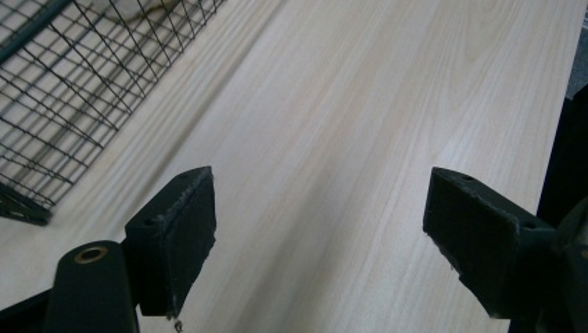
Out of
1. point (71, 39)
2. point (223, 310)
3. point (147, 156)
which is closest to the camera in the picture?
point (223, 310)

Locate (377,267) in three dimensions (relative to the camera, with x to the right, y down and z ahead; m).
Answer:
(0.046, 0.055, 0.166)

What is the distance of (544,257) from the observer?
6.4 cm

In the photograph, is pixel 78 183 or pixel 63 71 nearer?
pixel 78 183

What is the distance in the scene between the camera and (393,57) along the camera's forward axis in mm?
211

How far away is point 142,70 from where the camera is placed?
0.20 metres

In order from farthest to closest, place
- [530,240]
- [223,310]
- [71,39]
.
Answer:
[71,39] → [223,310] → [530,240]

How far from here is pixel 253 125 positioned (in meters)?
0.19

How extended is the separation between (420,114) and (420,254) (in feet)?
0.29

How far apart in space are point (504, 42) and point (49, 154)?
31.4 cm

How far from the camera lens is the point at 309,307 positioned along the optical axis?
158mm

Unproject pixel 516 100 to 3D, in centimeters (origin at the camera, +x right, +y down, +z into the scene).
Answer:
(15.4, -4.6, 20.6)

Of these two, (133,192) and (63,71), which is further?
(63,71)

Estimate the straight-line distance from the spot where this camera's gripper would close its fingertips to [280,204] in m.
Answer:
0.06

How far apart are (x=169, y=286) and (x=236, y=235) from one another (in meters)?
0.10

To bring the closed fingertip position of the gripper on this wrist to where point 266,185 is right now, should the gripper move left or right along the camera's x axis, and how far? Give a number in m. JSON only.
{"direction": "left", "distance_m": 0.026}

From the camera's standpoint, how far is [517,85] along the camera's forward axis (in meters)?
0.21

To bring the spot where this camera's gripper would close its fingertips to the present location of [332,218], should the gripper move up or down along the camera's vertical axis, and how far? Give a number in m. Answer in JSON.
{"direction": "down", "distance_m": 0.022}

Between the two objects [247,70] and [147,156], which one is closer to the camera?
[147,156]

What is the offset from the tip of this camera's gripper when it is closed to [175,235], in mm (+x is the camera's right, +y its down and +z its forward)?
(-37, 8, -45)

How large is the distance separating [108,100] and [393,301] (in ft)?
0.68

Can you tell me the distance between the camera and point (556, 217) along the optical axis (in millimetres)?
296

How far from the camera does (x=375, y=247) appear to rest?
170 mm

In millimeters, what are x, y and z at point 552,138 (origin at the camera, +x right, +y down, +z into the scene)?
(172, -19, 198)

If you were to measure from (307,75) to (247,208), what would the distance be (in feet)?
0.32

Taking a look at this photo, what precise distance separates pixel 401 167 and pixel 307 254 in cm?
7.9

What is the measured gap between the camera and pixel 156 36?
0.634 feet
